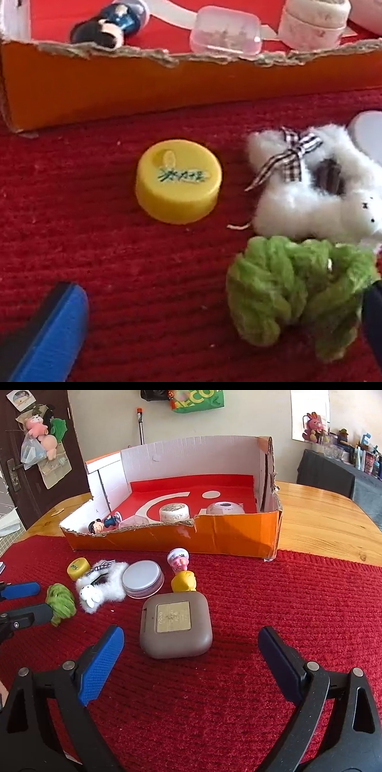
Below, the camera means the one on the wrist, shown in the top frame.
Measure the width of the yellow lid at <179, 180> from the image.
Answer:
29 mm.
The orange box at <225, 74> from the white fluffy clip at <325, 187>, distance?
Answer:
56 mm.
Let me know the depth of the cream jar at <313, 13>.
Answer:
211 mm.
